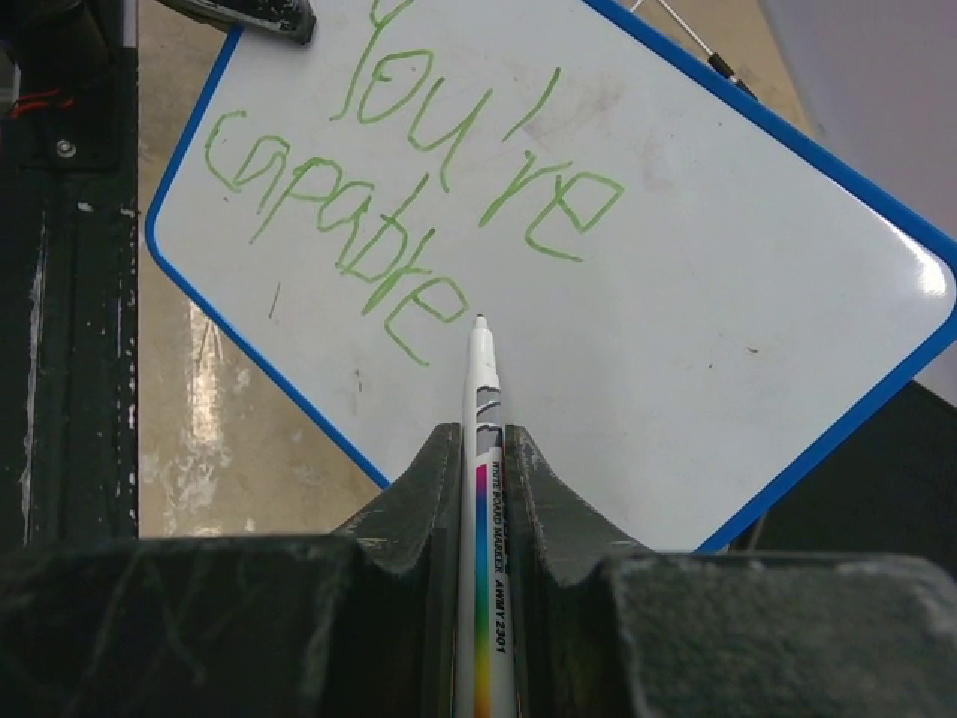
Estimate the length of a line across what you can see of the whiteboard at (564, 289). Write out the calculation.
Real size ~ 30.0 cm
Endpoints: (225, 47), (811, 466)
Size in pixels = sqrt((811 - 225)**2 + (466 - 47)**2) = 720 px
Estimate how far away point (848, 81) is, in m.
0.663
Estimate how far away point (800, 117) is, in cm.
68.3
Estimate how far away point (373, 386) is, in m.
0.262
